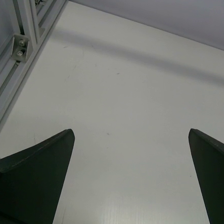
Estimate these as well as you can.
Which way, and how far, should the hand shift sideways to be centered on the bolted corner bracket at (18, 46)? Answer: 0.252 m left.
The bolted corner bracket at (18, 46) — depth? Answer: 0.434 m.
